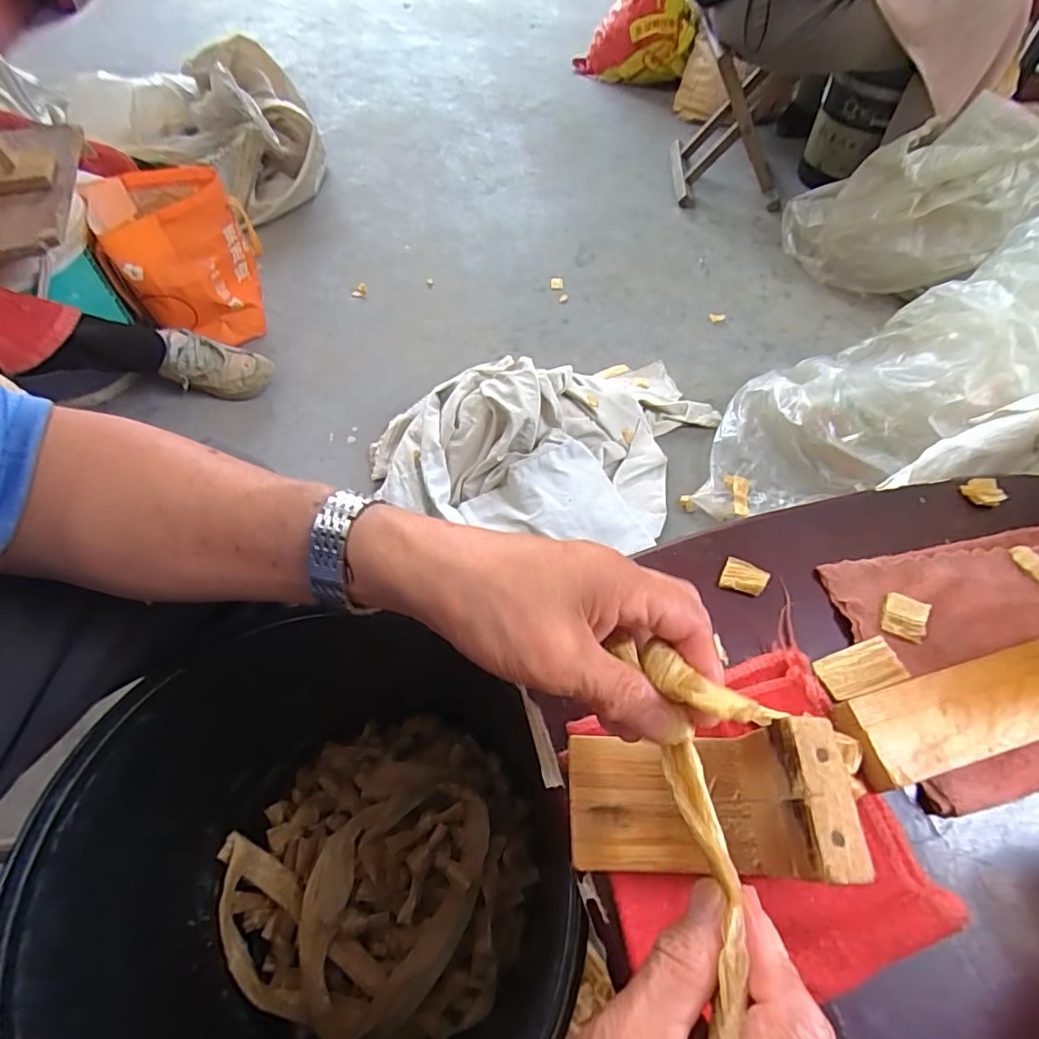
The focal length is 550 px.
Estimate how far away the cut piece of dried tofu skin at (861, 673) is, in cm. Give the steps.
Edge pixels: (821, 683), (897, 656)
True size ≈ 4.8 cm
Size in pixels = √((897 - 821)² + (683 - 656)²) = 81 px
Distance = focal length · true size / size in pixels = 550 · 4.8 / 81 = 32.6 cm
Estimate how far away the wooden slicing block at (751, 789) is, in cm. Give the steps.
Edge pixels: (569, 799), (856, 799)
True size ≈ 12.9 cm
Size in pixels = 856 - 569 = 287 px
Distance = focal length · true size / size in pixels = 550 · 12.9 / 287 = 24.7 cm
